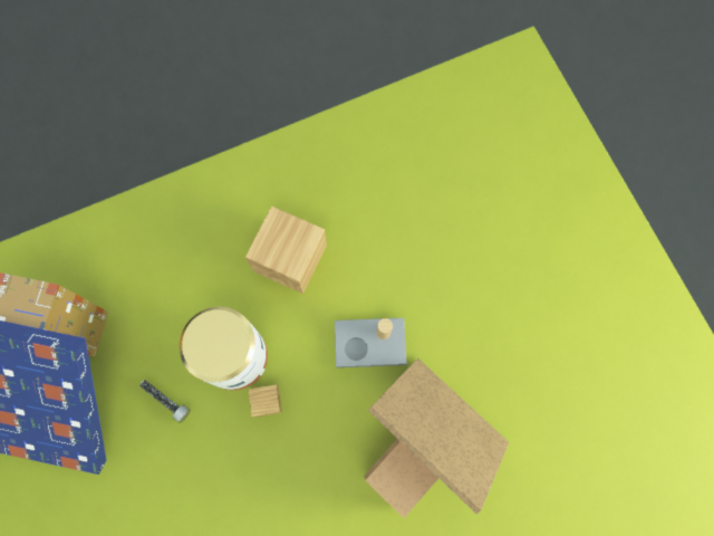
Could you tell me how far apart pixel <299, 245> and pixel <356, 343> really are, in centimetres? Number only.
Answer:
13.0
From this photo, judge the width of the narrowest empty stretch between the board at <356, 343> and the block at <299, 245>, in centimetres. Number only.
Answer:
4.9
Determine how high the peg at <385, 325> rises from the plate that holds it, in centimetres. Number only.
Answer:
4.6
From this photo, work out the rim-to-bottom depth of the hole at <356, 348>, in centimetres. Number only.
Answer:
0.9
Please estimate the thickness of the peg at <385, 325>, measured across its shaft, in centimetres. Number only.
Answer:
1.5
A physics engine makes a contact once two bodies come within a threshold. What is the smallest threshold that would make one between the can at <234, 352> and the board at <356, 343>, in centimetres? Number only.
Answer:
7.6
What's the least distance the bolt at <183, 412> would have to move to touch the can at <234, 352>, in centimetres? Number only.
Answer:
3.6
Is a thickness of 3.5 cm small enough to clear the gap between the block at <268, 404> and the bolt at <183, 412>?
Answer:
Yes.
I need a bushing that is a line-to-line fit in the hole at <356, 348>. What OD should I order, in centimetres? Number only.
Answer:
2.6
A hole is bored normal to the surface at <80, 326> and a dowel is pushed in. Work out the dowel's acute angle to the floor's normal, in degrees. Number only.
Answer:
90
